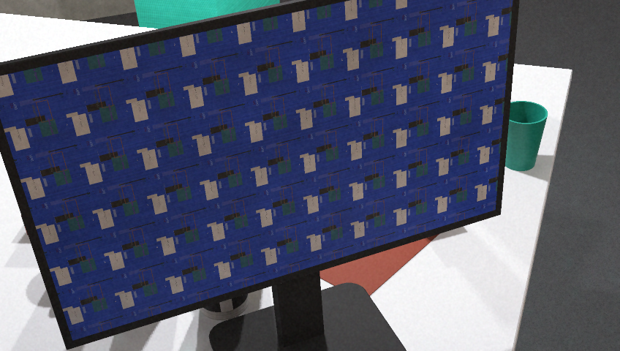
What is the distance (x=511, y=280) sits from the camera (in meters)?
1.098

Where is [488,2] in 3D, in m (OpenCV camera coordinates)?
(0.187, -0.181, 0.840)

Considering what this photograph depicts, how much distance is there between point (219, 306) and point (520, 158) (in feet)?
1.816

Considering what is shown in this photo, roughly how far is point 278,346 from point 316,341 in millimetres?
48

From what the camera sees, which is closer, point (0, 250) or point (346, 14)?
point (346, 14)

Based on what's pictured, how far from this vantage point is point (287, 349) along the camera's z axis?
1004mm

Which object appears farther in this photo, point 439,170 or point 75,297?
point 439,170

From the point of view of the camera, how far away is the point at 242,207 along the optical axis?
2.814 ft

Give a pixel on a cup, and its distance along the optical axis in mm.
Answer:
[524,134], 1261 mm

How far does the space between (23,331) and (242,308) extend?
296mm

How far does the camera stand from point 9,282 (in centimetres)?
116.2

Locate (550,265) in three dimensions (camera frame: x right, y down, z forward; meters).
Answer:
(0.736, 0.277, 2.455)

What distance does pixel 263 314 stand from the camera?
41.63 inches

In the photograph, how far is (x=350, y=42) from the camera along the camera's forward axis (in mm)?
803

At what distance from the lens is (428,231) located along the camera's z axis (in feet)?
3.225

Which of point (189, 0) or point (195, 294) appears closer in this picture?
point (195, 294)

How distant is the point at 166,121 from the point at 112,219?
11.8 cm

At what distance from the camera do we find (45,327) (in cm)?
108.0
